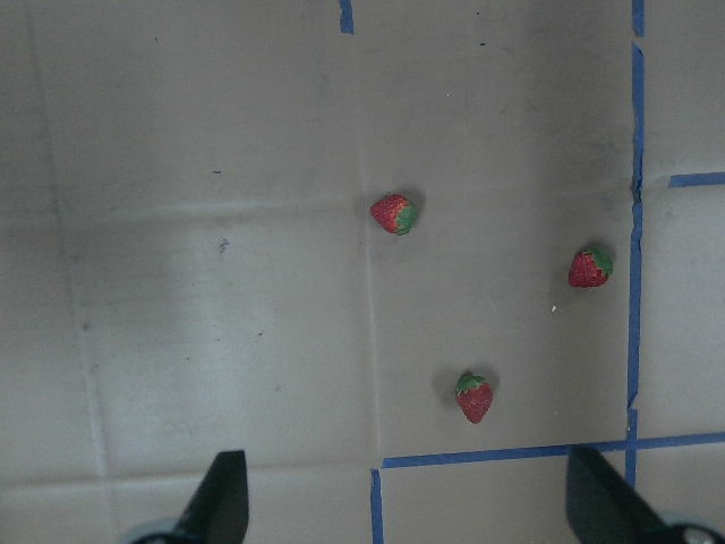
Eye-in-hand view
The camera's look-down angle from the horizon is 81 deg.
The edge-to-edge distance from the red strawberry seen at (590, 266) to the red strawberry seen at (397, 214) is 13.7 cm.
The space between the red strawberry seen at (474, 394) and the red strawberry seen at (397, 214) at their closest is 13.9 cm.
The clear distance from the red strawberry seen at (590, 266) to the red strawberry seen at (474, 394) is 10.9 cm.
